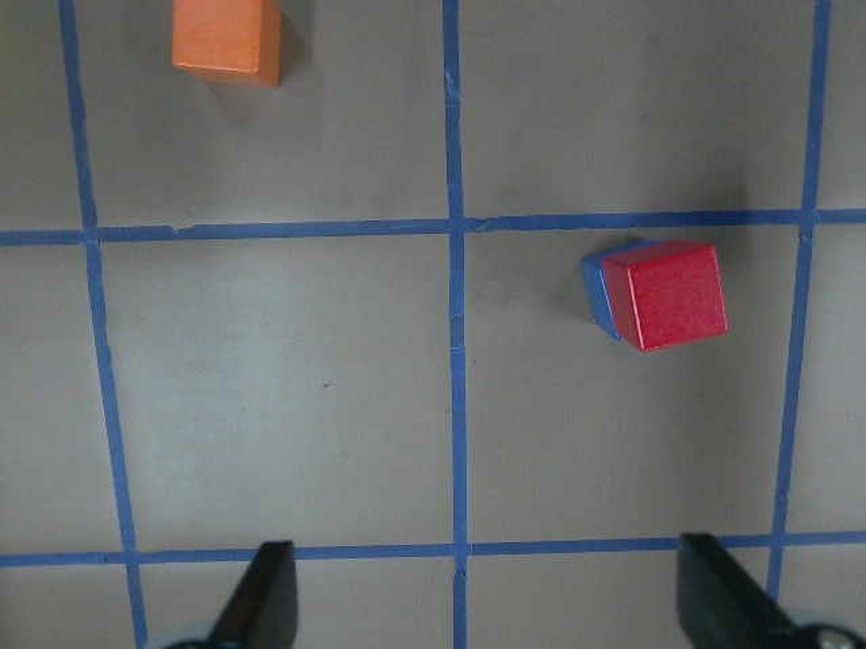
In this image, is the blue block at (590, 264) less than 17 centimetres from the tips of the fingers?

No.

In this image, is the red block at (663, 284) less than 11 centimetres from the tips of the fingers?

No.

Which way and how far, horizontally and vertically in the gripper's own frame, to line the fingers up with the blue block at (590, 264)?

Right: 8.7 centimetres, up: 7.4 centimetres.

